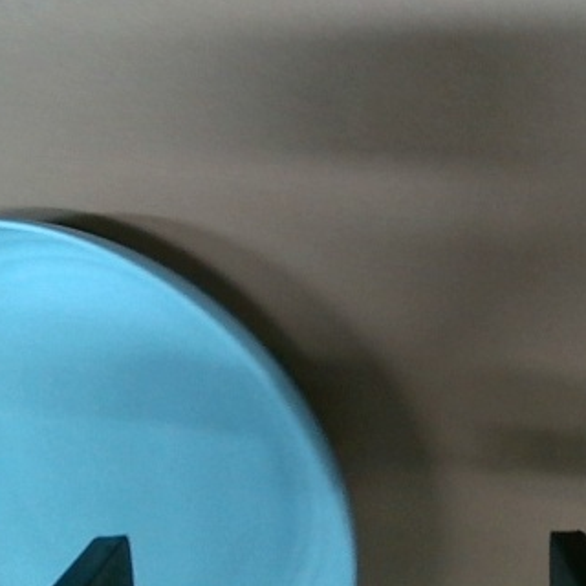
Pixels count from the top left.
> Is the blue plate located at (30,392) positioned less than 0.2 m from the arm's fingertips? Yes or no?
yes
